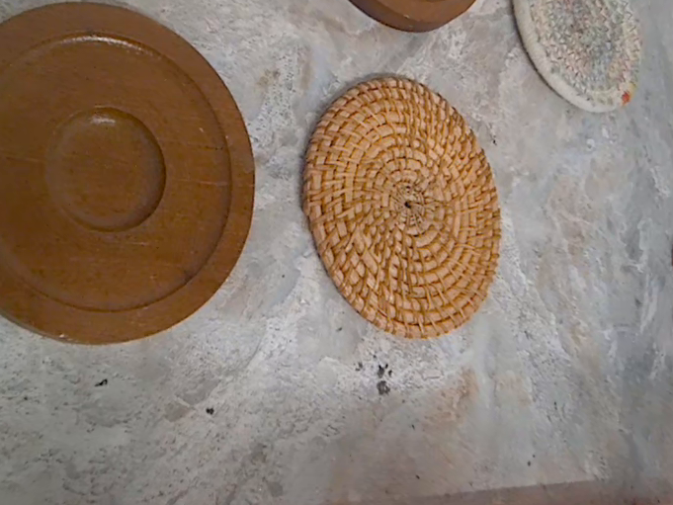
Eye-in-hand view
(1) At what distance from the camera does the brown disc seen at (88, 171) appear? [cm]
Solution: 21.5
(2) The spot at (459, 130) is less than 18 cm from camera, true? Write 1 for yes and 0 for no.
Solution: 0
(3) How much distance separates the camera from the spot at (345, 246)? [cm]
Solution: 27.3
